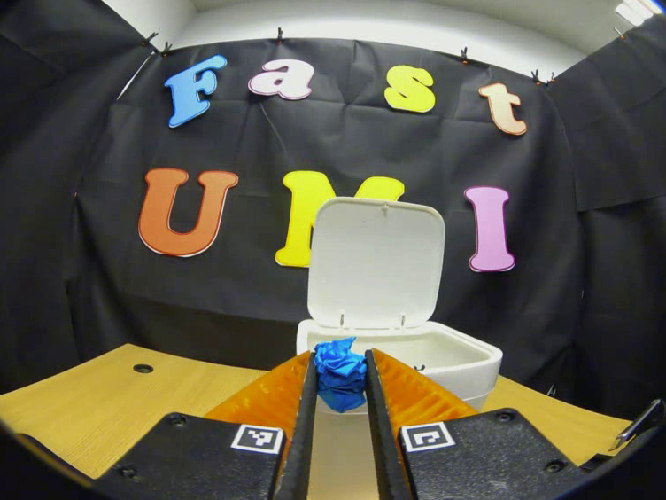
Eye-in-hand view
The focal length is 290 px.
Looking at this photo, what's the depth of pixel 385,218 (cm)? 35.7 centimeters.
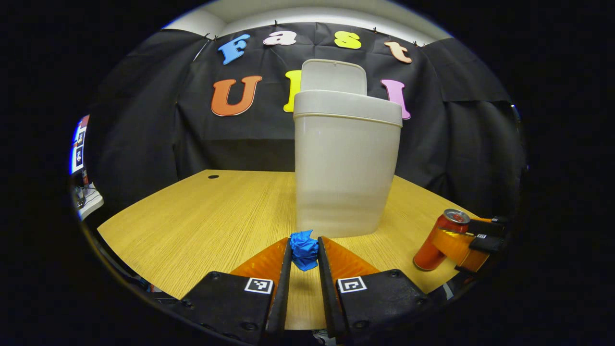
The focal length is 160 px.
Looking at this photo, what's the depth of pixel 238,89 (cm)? 66.0 centimeters.
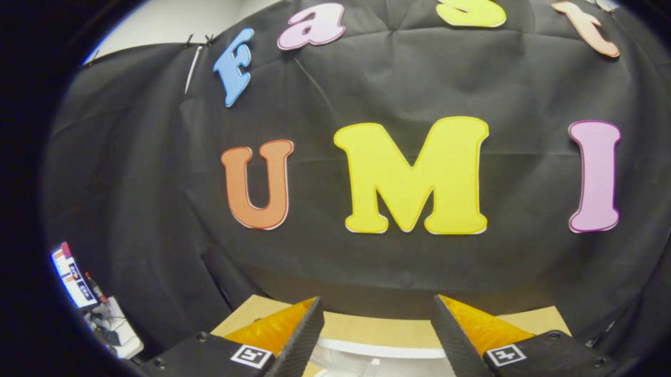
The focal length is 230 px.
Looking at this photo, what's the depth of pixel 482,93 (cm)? 37.7 centimeters.
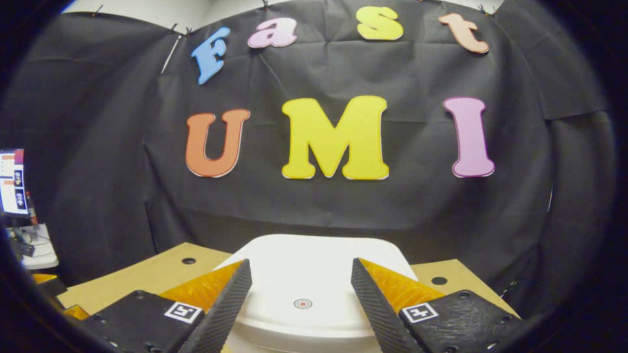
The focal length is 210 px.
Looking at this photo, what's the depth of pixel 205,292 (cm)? 8.7 centimeters.
